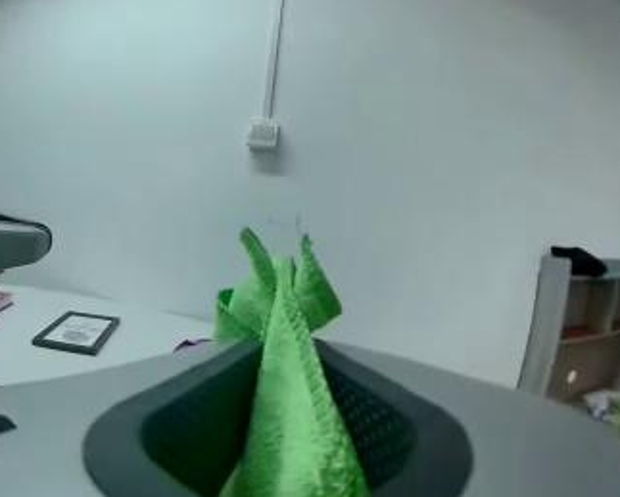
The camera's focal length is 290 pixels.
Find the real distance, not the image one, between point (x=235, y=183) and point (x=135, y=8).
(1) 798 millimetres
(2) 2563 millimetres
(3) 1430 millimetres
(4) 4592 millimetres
1
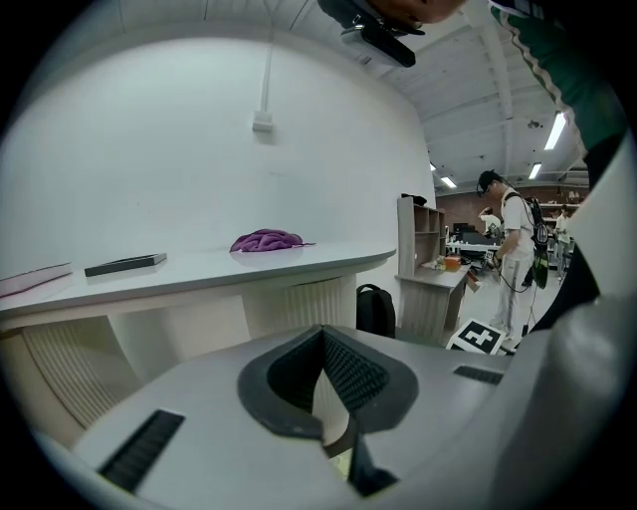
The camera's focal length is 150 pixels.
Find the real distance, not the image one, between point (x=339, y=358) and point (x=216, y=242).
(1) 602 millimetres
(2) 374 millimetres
1
